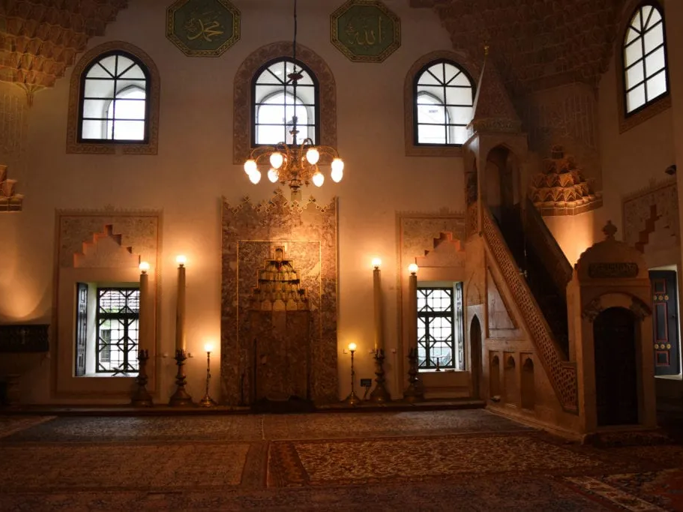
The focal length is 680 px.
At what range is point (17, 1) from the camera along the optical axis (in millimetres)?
9582

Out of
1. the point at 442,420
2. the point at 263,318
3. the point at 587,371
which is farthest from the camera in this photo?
the point at 263,318

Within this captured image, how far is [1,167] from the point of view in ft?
32.2

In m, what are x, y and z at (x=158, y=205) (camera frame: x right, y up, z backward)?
(-2.70, 0.74, -10.08)

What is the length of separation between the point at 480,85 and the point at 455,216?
6.51ft

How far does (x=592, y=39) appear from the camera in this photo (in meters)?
9.67

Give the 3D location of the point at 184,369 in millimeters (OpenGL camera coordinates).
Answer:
(-2248, -1618, -9749)

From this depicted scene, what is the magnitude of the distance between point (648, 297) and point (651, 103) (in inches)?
126

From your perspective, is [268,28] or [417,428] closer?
[417,428]

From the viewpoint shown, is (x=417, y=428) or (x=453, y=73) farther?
(x=453, y=73)

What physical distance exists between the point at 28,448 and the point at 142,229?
429 cm

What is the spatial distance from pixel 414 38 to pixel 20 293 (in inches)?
278

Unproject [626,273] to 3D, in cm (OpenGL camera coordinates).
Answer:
(284, -18, -670)

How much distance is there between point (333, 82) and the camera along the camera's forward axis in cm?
1053

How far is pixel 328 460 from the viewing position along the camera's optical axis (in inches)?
225

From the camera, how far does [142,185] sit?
33.2 feet

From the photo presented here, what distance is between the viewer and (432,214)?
1041 cm

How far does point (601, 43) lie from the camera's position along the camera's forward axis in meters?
9.66

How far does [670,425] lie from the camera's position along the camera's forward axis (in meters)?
7.21

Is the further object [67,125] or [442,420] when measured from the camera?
[67,125]

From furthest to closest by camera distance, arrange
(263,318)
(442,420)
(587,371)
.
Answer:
(263,318) > (442,420) > (587,371)

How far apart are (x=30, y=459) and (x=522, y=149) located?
739 cm

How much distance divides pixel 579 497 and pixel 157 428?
16.4ft
